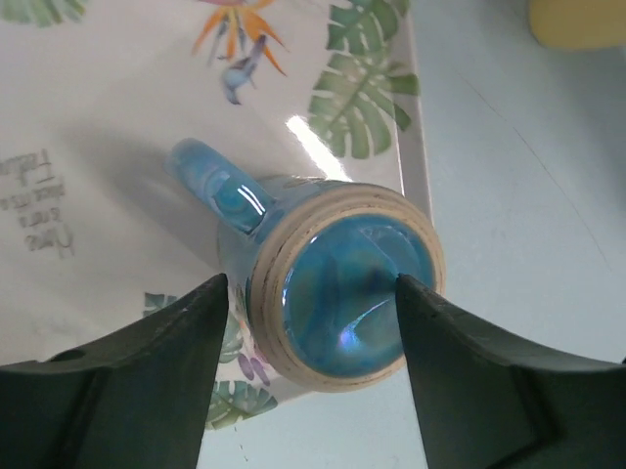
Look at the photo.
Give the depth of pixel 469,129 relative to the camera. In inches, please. The camera is 11.3 inches from pixel 469,129.
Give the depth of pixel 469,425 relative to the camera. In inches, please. The camera is 3.2 inches from pixel 469,425.
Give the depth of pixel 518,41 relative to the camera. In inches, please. The camera is 11.4 inches from pixel 518,41.
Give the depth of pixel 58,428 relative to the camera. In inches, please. The camera is 2.3 inches from pixel 58,428.
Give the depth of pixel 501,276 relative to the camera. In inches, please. The camera is 12.7 inches from pixel 501,276.
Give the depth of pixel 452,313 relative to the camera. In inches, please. The camera is 4.0 inches from pixel 452,313.
